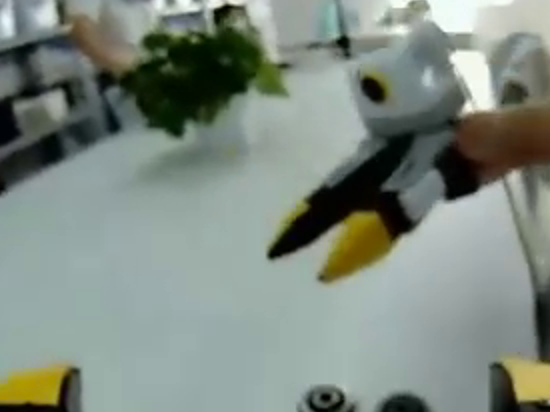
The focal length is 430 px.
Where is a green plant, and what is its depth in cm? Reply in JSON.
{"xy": [187, 79], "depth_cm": 84.2}
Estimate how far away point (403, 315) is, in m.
0.387
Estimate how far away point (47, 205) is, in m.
0.857
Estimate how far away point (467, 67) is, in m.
1.458
